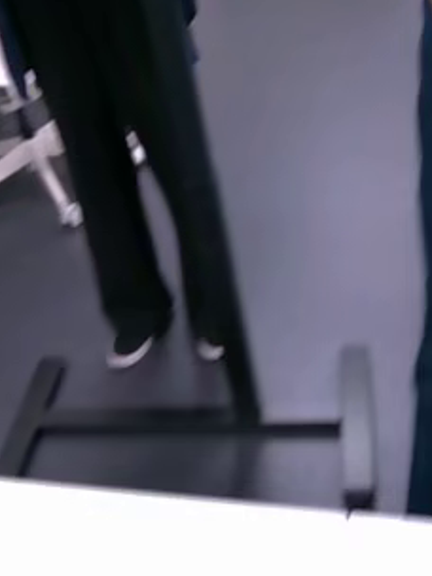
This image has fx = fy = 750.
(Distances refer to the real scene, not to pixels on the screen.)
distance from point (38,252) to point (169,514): 5.8 feet.
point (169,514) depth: 1.7 feet.
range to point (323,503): 4.5 feet.
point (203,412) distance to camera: 5.1 feet.
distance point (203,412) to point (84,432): 0.9 feet.
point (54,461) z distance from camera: 5.1 feet.
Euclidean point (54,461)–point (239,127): 4.7 feet.
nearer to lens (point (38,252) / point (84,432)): Point (84,432).
